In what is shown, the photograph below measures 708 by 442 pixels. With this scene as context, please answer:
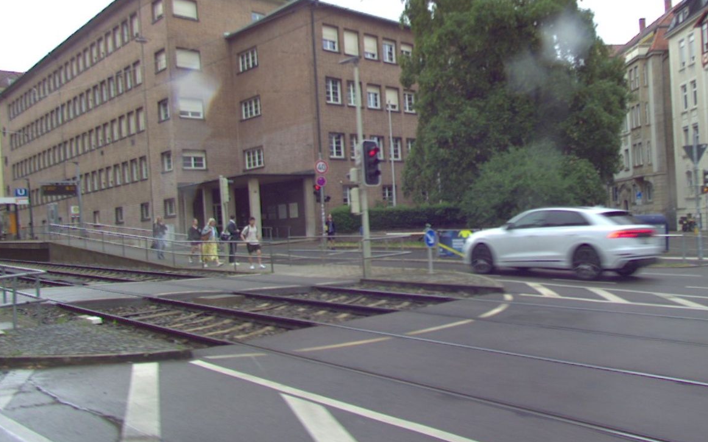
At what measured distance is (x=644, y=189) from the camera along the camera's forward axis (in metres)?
55.6

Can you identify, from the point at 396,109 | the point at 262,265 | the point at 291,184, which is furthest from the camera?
the point at 396,109

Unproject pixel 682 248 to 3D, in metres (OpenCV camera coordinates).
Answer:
(6.61, 0.55, 11.61)

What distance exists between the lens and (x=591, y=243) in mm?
12736

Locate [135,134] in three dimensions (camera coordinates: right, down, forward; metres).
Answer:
(-15.77, -6.14, 46.50)

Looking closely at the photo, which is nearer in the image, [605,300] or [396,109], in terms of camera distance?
[605,300]

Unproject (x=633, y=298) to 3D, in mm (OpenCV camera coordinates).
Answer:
(4529, 1231, 9428)

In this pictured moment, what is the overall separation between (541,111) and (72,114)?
45.7 m

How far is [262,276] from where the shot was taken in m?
16.7

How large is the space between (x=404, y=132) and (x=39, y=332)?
3558 cm

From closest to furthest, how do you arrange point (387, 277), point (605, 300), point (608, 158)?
point (605, 300) < point (387, 277) < point (608, 158)

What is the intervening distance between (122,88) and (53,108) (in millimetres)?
16110

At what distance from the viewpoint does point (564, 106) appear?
2420cm

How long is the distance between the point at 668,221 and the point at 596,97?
13990 millimetres

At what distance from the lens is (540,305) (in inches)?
368

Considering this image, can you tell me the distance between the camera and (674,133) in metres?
51.9

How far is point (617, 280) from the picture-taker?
12136 mm

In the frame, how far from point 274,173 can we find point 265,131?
22.7ft

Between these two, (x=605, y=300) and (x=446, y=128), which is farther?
(x=446, y=128)

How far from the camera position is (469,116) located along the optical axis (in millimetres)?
24324

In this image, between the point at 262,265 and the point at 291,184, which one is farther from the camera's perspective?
the point at 291,184

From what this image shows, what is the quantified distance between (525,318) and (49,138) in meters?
63.7

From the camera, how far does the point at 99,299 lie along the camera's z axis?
45.4 feet
